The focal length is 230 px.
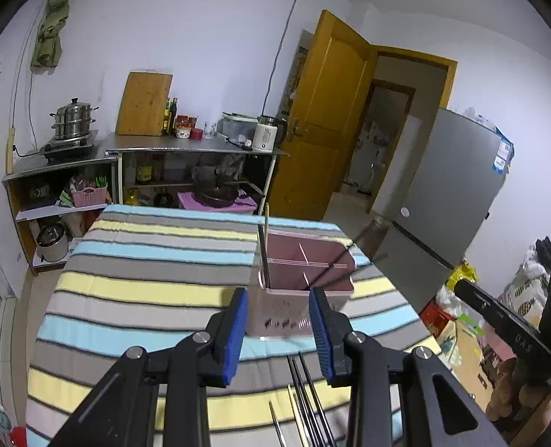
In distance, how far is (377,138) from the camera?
3689mm

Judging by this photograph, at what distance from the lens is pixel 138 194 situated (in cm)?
140.4

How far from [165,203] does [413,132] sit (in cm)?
297.7

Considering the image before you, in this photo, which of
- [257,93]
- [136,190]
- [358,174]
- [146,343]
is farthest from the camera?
[358,174]

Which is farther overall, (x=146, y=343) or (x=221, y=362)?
(x=146, y=343)

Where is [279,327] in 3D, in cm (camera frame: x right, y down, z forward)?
(0.6, 15.7, 32.2)

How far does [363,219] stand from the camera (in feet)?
9.579

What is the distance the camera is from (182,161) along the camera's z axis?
4.849 feet

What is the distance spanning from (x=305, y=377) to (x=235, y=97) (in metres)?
1.775

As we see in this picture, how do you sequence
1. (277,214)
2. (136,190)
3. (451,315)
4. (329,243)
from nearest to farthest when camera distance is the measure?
(329,243)
(451,315)
(136,190)
(277,214)

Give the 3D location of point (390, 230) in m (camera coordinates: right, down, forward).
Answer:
(0.695, 0.036, 1.257)

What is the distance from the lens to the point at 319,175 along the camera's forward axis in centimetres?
205.0

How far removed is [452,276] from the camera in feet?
3.594

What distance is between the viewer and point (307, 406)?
0.767ft

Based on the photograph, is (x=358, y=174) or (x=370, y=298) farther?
(x=358, y=174)

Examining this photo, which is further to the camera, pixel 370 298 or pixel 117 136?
pixel 117 136

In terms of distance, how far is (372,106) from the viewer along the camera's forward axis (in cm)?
320.6

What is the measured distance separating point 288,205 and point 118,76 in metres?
1.720

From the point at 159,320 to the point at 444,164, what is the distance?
1.342 m

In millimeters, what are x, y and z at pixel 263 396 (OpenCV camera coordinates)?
(-17, 227, 237)

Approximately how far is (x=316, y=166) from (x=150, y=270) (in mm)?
1787

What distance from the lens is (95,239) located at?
0.384 m

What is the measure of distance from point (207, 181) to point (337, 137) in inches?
46.91
